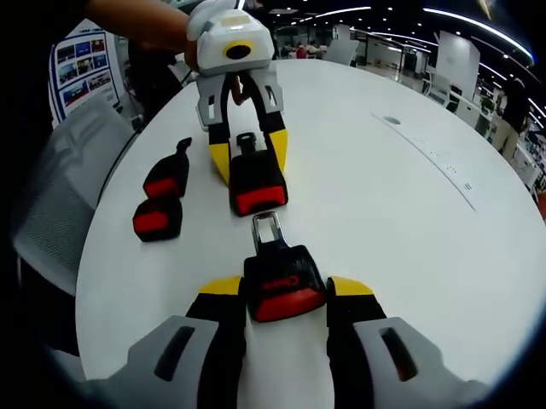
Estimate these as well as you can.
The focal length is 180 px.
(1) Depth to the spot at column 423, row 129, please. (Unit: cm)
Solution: 29.0cm
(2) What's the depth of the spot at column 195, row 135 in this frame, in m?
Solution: 0.302m
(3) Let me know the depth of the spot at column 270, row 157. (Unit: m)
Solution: 0.185m
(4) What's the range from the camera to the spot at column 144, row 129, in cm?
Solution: 40.7cm
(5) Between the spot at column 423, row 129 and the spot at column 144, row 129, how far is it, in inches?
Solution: 29.6in
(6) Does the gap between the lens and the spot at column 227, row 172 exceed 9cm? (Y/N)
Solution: Y
